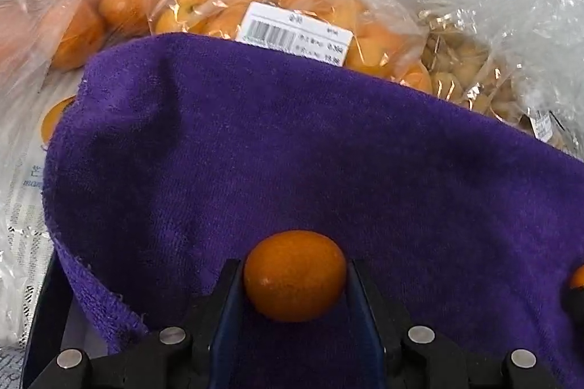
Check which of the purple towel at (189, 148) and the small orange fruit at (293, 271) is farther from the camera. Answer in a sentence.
Between the small orange fruit at (293, 271) and the purple towel at (189, 148), the one that lies farther from the camera is the purple towel.
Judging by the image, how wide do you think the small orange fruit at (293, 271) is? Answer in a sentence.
The breadth of the small orange fruit at (293, 271) is about 0.03 m.
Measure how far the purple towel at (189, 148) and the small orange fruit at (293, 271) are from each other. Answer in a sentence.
Measured in 3D, the distance from the purple towel at (189, 148) to the small orange fruit at (293, 271) is 0.07 m.
